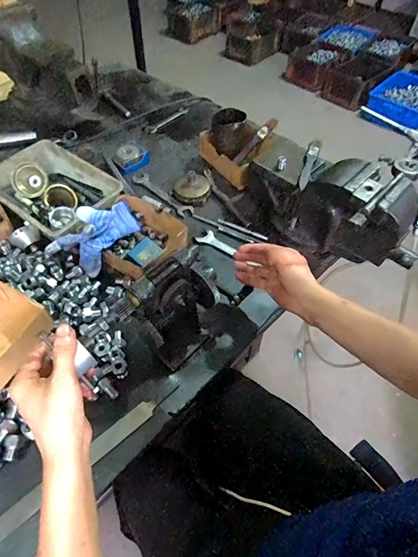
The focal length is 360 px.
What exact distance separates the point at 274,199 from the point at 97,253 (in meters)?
0.341

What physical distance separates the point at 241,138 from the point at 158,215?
0.888ft

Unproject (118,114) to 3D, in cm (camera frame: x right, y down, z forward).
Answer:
(-24.6, -44.7, 96.2)

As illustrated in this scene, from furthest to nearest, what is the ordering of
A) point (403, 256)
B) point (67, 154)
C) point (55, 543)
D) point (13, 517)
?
1. point (67, 154)
2. point (403, 256)
3. point (13, 517)
4. point (55, 543)

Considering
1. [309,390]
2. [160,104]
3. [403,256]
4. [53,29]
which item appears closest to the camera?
[403,256]

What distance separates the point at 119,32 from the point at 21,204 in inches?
38.21

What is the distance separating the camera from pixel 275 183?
662mm

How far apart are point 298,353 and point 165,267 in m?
0.892

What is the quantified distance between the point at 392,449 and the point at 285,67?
2.448 metres

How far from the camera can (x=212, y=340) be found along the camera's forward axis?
0.560m

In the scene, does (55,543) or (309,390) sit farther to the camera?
(309,390)

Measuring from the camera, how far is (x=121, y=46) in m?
1.341

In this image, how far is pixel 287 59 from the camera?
7.967 ft

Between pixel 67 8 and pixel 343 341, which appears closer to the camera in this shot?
pixel 343 341

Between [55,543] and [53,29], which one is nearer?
[55,543]

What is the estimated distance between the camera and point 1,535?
15.92 inches

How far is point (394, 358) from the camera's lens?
0.443m

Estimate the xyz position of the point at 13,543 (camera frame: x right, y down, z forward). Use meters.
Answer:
(-0.224, 0.303, 0.402)

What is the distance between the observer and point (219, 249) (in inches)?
26.54

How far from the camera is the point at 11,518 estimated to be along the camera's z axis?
41.5 cm

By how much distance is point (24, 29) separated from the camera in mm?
894

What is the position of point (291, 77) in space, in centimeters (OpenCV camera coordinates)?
(55.9, -137.0, 242.9)

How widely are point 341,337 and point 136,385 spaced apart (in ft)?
0.959
